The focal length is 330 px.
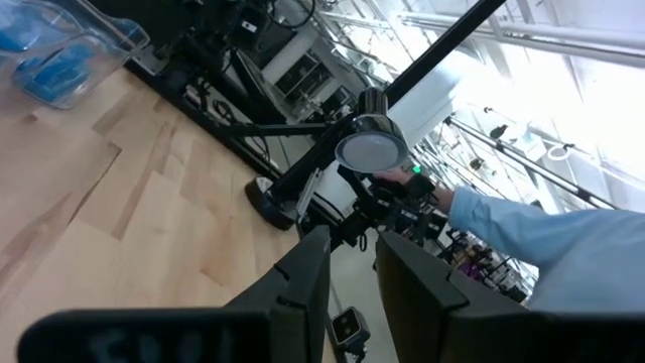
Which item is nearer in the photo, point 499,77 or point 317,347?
point 317,347

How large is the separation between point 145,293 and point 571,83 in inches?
168.89

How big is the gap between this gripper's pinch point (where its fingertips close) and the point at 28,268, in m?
0.217

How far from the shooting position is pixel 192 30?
2.042ft

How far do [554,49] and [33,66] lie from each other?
3.896m

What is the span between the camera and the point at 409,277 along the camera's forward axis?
0.241 ft

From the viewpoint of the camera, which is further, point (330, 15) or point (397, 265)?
point (330, 15)

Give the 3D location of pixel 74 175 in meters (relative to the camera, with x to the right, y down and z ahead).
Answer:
(-0.212, -0.007, 0.273)

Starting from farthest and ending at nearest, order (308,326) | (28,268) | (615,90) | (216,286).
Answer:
(615,90) > (216,286) > (28,268) > (308,326)

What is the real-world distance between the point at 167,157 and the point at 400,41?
4.376 m

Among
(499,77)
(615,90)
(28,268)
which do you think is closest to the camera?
(28,268)

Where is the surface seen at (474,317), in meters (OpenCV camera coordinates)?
(0.024, 0.021, 0.052)

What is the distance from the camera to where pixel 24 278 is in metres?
0.195

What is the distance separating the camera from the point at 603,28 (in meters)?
2.746

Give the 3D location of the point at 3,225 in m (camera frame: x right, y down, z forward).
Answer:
(-0.205, 0.026, 0.206)

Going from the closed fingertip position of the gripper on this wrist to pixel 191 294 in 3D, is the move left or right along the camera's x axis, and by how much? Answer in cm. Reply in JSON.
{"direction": "left", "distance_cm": 12.7}

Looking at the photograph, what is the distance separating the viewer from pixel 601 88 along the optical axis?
3152 millimetres

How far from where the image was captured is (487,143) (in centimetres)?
426.5

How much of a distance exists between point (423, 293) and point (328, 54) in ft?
13.864

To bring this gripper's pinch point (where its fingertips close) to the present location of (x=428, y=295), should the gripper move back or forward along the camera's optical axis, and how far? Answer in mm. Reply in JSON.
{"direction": "back", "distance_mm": 45}

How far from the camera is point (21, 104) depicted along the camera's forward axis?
0.922 ft

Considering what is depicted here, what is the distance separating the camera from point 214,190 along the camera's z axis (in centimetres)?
43.3

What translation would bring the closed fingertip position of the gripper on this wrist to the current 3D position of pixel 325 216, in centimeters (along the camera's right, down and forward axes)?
(-1.1, 4.6, 56.3)

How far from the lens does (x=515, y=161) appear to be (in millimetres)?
4237

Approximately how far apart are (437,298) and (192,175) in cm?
40.1

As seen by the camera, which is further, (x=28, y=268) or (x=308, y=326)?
(x=28, y=268)

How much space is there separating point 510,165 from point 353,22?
2809 millimetres
